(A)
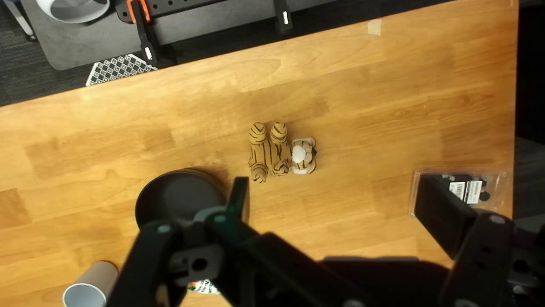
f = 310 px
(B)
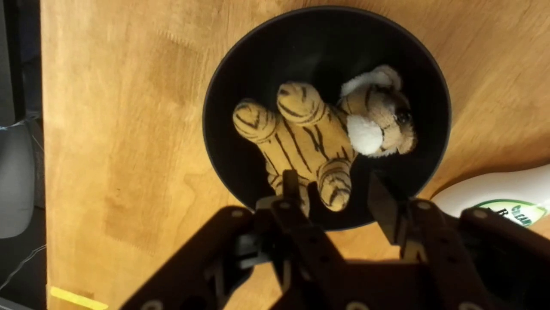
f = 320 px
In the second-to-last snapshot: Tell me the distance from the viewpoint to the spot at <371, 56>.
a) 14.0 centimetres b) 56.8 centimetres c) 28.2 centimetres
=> b
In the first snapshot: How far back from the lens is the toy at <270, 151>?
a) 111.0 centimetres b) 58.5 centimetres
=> b
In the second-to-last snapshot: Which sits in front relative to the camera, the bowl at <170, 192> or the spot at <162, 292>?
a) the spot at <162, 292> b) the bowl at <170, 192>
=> a
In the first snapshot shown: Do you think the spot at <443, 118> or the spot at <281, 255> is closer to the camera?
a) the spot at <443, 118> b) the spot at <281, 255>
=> b
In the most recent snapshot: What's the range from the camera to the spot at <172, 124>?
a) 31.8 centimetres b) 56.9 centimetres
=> a
